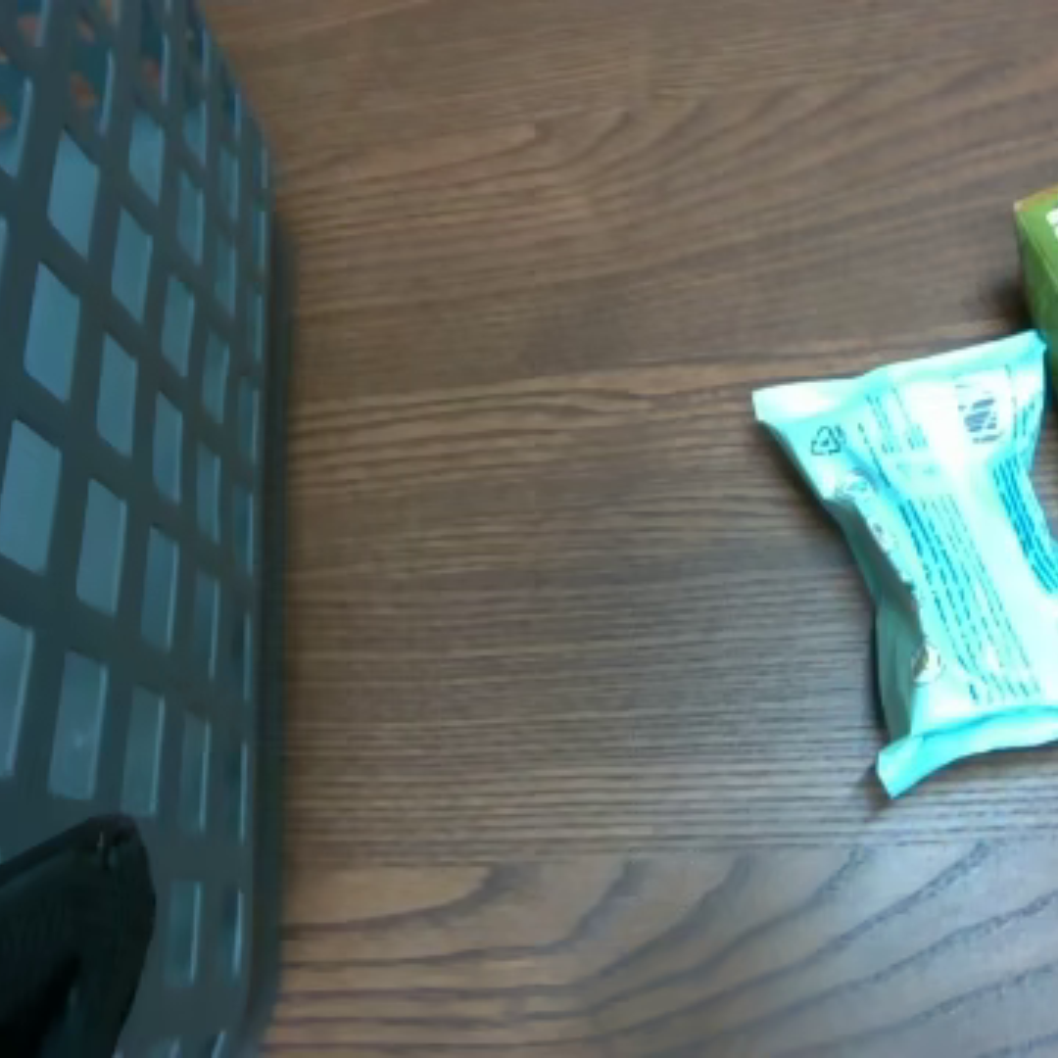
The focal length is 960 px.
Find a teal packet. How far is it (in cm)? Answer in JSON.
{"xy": [1024, 662], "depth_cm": 23.7}
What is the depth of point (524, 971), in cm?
26.1
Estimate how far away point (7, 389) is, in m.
0.168
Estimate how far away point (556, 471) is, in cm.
32.2
